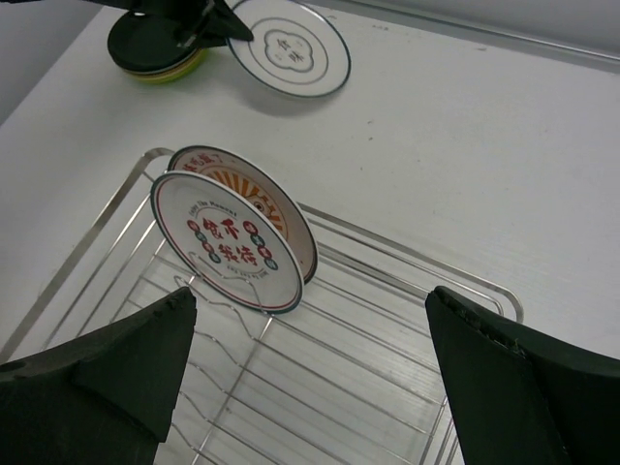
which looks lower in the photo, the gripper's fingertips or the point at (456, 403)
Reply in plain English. In the photo, the point at (456, 403) appears lower than the gripper's fingertips.
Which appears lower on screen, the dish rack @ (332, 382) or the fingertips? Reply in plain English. The dish rack @ (332, 382) is lower in the image.
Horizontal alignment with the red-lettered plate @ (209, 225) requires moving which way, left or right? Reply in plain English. Left.
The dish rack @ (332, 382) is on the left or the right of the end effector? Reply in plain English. Right, I think.
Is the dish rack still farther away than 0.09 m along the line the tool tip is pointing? No.
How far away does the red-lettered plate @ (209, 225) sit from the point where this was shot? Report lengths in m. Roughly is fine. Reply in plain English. Approximately 0.37 m.
